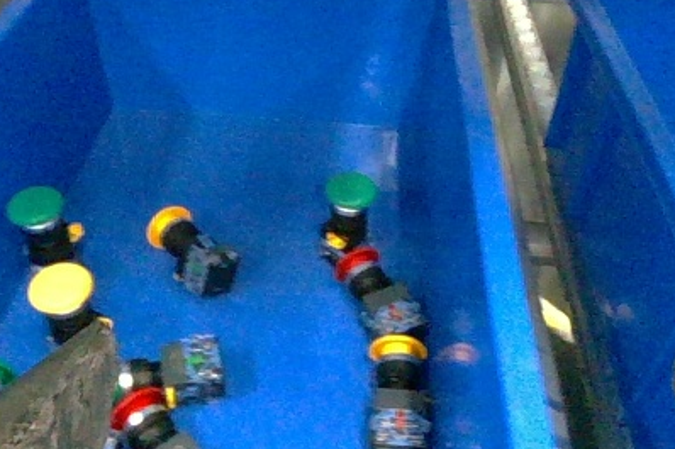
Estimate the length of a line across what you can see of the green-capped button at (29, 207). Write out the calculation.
Physical size ≈ 4.1 cm
Edges: (6, 213), (63, 199)
Apparent size = √((63 - 6)² + (213 - 199)²) = 59 px
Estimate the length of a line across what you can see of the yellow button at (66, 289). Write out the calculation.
Physical size ≈ 4.2 cm
Edges: (27, 289), (92, 289)
Apparent size = 92 - 27 = 65 px
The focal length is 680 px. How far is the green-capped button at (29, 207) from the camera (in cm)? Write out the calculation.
Depth = focal length · physical size / apparent size = 680 · 4.1 / 59 = 47.3 cm
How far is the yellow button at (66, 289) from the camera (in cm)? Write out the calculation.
Depth = focal length · physical size / apparent size = 680 · 4.2 / 65 = 43.9 cm
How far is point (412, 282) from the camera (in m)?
0.54
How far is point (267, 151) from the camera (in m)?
0.69
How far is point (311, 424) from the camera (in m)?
0.45
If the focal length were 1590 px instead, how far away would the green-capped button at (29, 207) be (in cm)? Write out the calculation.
Depth = focal length · physical size / apparent size = 1590 · 4.1 / 59 = 110.5 cm
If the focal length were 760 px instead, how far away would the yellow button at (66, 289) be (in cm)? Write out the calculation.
Depth = focal length · physical size / apparent size = 760 · 4.2 / 65 = 49.1 cm
